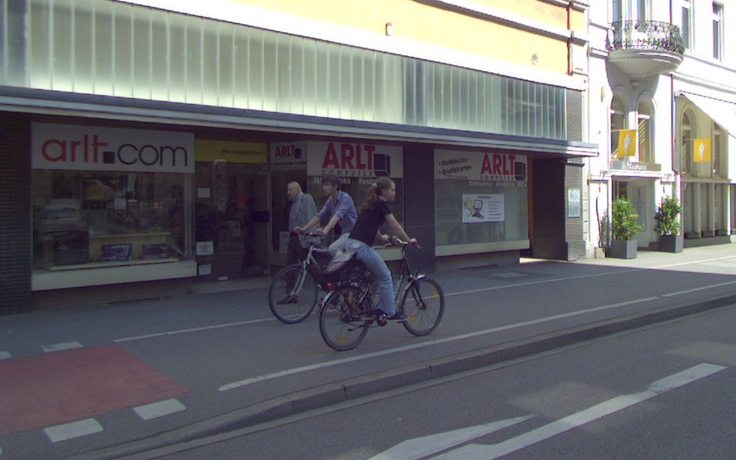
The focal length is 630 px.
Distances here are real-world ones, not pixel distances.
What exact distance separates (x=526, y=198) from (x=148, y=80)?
10937 millimetres

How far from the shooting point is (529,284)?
36.7 feet

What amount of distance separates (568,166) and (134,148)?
1072 cm

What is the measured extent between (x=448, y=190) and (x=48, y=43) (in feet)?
25.4

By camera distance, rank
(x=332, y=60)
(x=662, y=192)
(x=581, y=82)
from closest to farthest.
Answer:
1. (x=332, y=60)
2. (x=581, y=82)
3. (x=662, y=192)

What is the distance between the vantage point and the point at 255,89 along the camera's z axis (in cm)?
1135

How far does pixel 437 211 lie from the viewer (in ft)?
43.1

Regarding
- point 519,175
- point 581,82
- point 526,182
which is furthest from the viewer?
point 526,182

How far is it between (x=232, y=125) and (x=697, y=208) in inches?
700

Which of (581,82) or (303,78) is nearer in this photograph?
(303,78)

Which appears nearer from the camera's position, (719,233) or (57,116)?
(57,116)

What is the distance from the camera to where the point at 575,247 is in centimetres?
1598

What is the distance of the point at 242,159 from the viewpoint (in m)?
11.4

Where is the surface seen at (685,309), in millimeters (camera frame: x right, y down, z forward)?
(4618, 1105, 9108)

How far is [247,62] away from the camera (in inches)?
445

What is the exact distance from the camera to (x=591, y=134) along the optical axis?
662 inches

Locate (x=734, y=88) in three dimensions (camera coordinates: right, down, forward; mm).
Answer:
(13503, -5008, 22572)

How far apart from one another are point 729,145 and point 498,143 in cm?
1427

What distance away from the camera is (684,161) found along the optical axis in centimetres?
2019

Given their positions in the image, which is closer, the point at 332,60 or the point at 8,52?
the point at 8,52

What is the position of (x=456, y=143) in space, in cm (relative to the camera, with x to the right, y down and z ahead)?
(171, -162, 1205)

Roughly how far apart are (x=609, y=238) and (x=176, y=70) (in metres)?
12.4

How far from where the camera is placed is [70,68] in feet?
31.2
